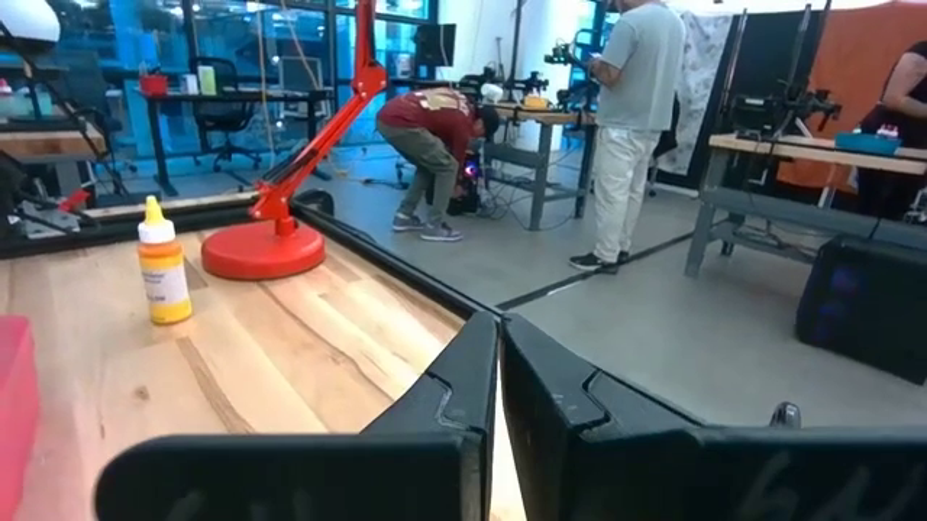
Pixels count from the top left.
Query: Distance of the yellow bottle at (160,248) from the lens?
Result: Maybe 42.4 centimeters.
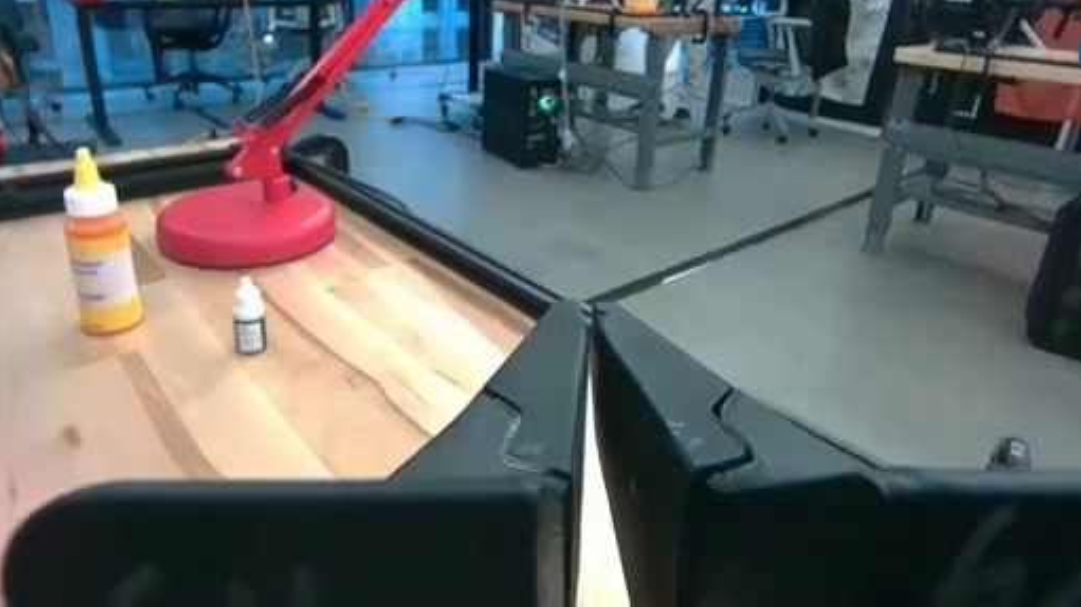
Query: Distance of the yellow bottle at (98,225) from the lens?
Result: Maybe 42.7 centimeters.
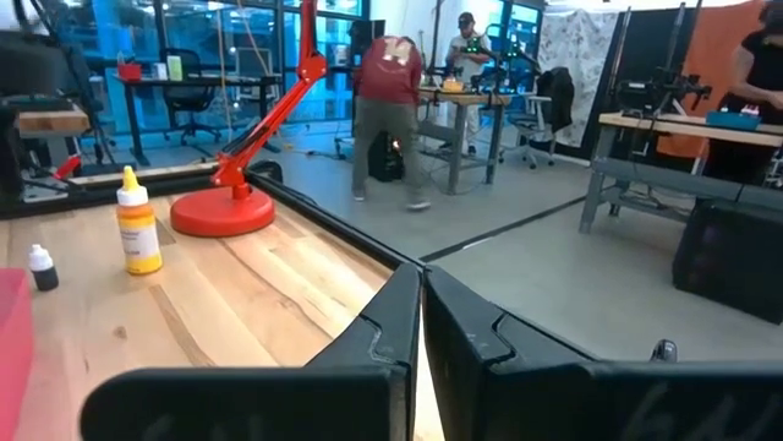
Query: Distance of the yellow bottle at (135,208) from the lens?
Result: Maybe 42.5 centimeters.
